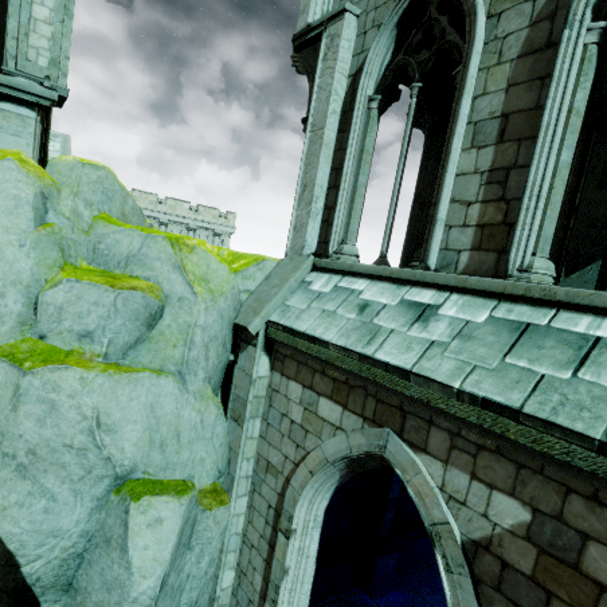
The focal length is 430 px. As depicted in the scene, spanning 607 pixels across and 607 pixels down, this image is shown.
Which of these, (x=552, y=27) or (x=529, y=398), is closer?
(x=529, y=398)

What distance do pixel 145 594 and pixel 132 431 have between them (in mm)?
2136

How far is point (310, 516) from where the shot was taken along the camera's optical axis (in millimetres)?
6749

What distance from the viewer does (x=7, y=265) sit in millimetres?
6120

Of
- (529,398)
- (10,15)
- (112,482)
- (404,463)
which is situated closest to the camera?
(529,398)

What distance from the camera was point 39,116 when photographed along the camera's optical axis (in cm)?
697

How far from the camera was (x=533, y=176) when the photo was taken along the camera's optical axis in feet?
17.2

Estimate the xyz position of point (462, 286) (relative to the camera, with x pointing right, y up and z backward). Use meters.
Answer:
(1.95, 0.20, -5.62)

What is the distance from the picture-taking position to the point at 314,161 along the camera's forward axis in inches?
320

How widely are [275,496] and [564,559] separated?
14.9 feet

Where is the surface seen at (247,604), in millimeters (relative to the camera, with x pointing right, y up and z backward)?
(-1060, -5648, -7715)

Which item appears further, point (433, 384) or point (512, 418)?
point (433, 384)

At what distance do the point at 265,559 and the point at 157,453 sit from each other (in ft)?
9.89

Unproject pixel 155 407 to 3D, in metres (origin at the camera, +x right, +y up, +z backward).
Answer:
(-2.24, -1.56, -6.17)

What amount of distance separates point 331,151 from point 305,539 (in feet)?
22.1

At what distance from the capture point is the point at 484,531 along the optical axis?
14.9 feet

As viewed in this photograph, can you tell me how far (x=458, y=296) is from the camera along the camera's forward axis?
18.6 ft

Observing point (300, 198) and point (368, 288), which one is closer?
point (368, 288)

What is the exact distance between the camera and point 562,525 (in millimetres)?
4040

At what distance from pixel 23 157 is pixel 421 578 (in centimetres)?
1276

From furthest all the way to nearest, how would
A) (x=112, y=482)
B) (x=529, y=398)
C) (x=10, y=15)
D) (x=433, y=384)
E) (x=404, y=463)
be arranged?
(x=10, y=15), (x=112, y=482), (x=404, y=463), (x=433, y=384), (x=529, y=398)

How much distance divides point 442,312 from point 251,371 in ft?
11.8

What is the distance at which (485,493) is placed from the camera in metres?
4.59
